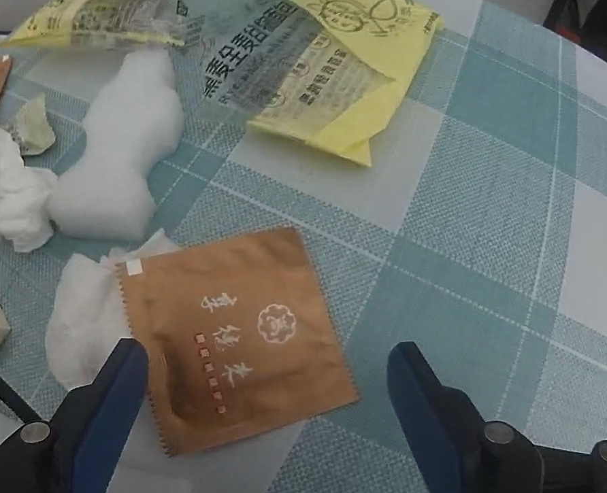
Of the brown sachet at (235, 336) and the checked cloth at (532, 188), which lies nearer to the camera?
1) the brown sachet
2) the checked cloth
Answer: 1
What is the depth value of the surface at (449, 111)?
1) 15.2 inches
2) 3.4 inches
3) 7.2 inches
Answer: 3
Quick check: how far is the brown sachet at (235, 336) from the checked cloth at (532, 188)?
1) 24.9 inches
2) 5.5 inches
3) 11.7 inches
Answer: 2
What's the distance to the surface at (505, 52) from the camera position?
1) 8.1 inches
2) 16.0 inches
3) 31.5 inches
4) 62.0 inches
Answer: 1
